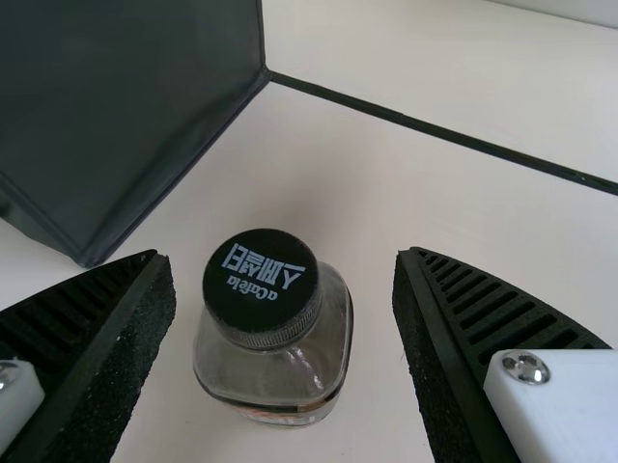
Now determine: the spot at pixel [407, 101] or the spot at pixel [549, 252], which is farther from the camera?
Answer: The spot at pixel [407, 101]
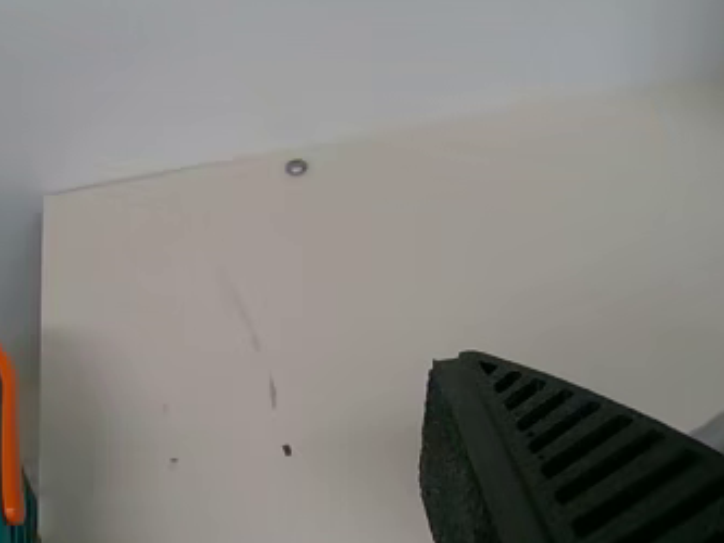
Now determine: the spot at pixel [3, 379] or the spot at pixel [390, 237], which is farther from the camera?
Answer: The spot at pixel [390, 237]
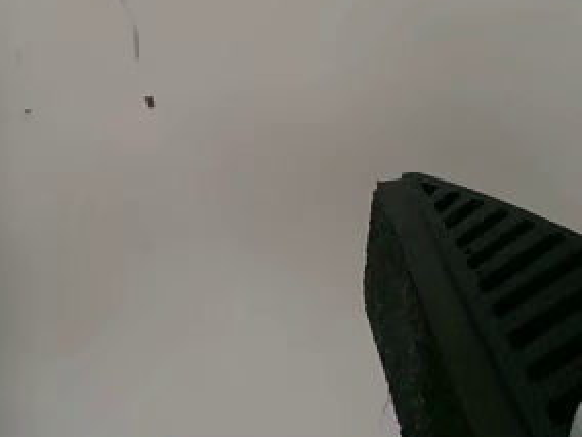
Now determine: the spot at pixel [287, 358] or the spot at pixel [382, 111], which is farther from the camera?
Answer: The spot at pixel [382, 111]
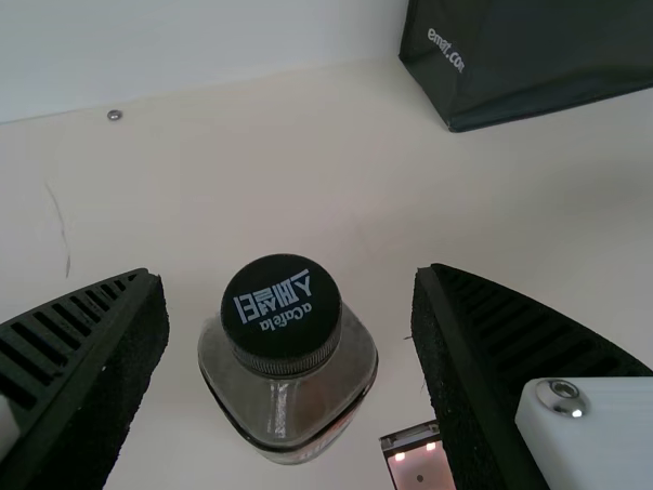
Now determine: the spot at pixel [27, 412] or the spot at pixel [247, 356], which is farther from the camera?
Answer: The spot at pixel [247, 356]
